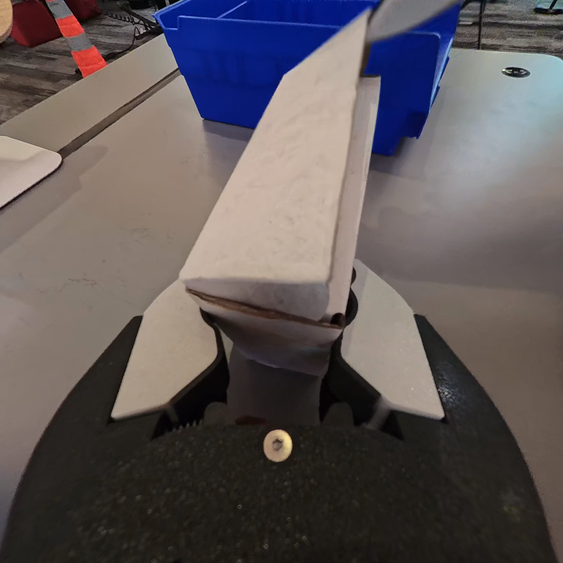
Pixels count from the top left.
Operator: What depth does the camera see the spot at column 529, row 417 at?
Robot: 5.4 in from the camera.
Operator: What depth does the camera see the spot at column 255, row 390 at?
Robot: 6.1 in from the camera.
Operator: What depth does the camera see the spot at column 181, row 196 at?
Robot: 10.0 in from the camera.
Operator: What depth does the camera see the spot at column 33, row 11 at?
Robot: 101.1 in from the camera.
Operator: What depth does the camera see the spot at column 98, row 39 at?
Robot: 104.1 in from the camera.
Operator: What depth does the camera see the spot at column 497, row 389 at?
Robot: 5.7 in from the camera.
